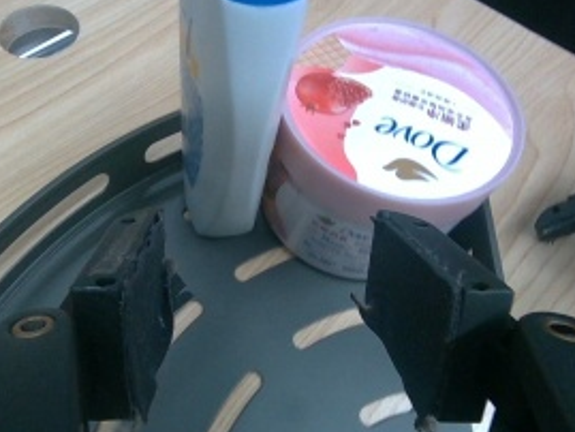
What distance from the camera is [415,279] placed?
0.090 metres

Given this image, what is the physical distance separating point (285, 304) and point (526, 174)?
0.536 ft

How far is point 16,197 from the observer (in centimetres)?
21.7

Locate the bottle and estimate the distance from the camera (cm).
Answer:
(236, 110), 13.5 cm

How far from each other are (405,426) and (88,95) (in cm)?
23.4

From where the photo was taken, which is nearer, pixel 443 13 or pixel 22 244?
pixel 22 244

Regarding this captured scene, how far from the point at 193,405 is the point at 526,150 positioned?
0.772 ft

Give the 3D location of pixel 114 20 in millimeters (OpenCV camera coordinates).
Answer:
(-112, -127, 291)

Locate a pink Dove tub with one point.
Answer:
(394,135)

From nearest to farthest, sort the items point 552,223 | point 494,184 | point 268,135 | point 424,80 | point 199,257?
point 268,135 → point 494,184 → point 424,80 → point 199,257 → point 552,223

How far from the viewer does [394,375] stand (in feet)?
0.672

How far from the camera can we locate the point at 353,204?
172 millimetres

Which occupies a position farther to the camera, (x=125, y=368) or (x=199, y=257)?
(x=199, y=257)

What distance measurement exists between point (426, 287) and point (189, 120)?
0.110m

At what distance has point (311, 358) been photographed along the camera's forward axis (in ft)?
0.663

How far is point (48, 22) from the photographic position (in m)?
0.293

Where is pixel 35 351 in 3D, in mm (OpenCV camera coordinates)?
(-36, 19, 61)

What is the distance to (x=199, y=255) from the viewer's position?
0.711ft

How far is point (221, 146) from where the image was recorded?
0.499 feet
